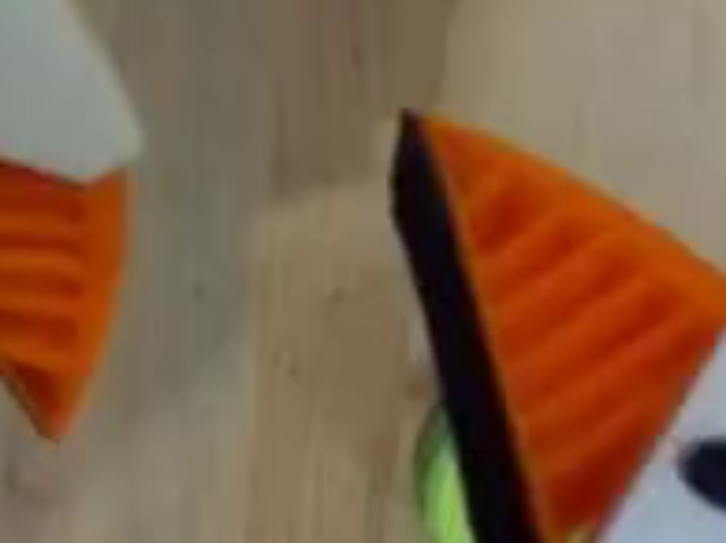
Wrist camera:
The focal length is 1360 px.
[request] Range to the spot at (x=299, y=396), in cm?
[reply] 42.9 cm
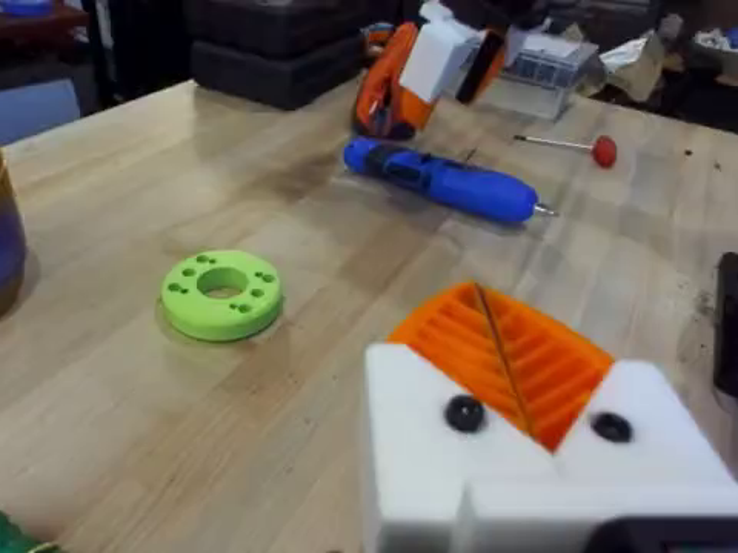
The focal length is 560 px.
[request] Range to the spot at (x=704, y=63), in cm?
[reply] 143.9 cm
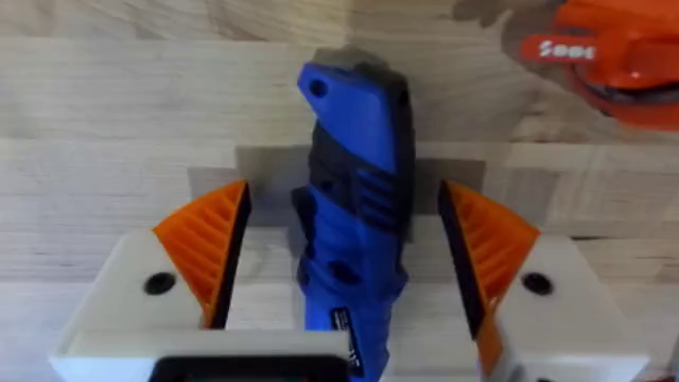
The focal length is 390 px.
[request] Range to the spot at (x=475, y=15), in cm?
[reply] 16.8 cm
